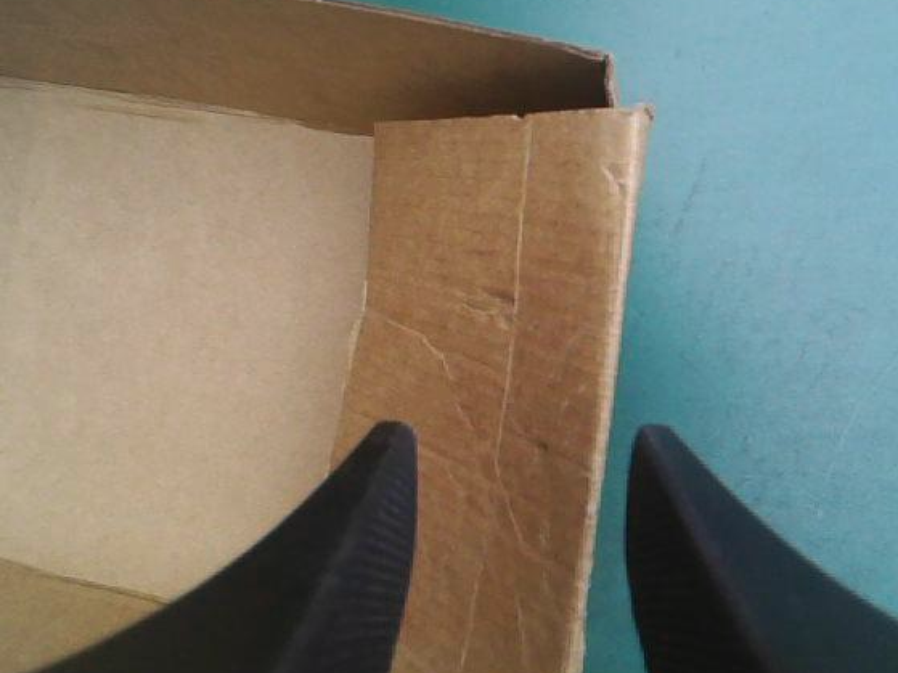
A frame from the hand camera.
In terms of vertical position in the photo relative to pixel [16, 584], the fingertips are further up.
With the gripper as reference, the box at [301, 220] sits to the left.
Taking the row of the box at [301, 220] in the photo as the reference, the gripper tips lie below it.
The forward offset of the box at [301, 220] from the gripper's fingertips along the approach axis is 6 in.
